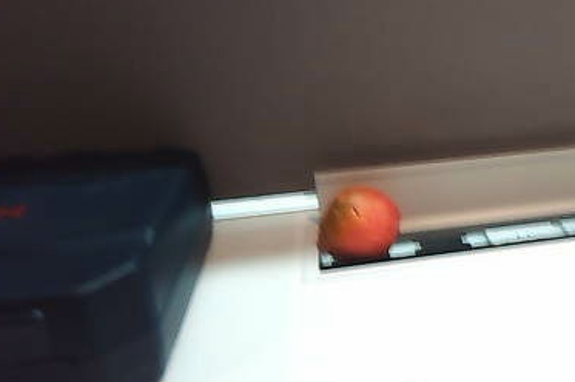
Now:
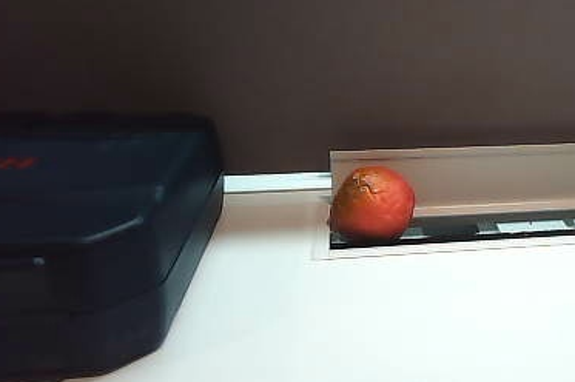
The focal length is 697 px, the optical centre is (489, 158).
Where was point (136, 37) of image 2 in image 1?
[116, 75]
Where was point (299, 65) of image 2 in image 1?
[279, 91]
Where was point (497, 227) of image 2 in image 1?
[486, 235]
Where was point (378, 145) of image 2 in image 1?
[361, 163]
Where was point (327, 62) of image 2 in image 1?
[306, 86]
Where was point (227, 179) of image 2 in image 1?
[215, 205]
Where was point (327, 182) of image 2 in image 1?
[314, 202]
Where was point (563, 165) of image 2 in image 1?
[543, 171]
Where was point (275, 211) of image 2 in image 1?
[264, 235]
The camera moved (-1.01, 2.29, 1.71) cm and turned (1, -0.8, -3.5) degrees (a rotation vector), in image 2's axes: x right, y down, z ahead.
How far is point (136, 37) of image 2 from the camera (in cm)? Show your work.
In image 1: (116, 75)
Lens distortion: small
Corrected for the turn = (116, 75) rotated by (-1, 0.8, 3.5) degrees = (135, 66)
Shift in y = 66 − 37 = 29 px
Pixels from centre = 66 − 158 = -92 px
Depth = (focal length × move down − pixels from centre × move ahead) ÷ shift = (697 × 2.29 − (-92) × 1.71) ÷ 29 = (1596.13 − (-157.32)) ÷ 29 = 1753.45 ÷ 29 = 60.5 cm
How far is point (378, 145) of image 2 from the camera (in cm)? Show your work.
In image 1: (361, 163)
Lens distortion: small
Corrected for the turn = (361, 163) rotated by (-1, 0.8, 3.5) degrees = (371, 168)
Shift in y = 168 − 145 = 23 px
Pixels from centre = 168 − 158 = 10 px
Depth = (focal length × move down − pixels from centre × move ahead) ÷ shift = (697 × 2.29 − 10 × 1.71) ÷ 23 = (1596.13 − 17.1) ÷ 23 = 1579.03 ÷ 23 = 68.7 cm
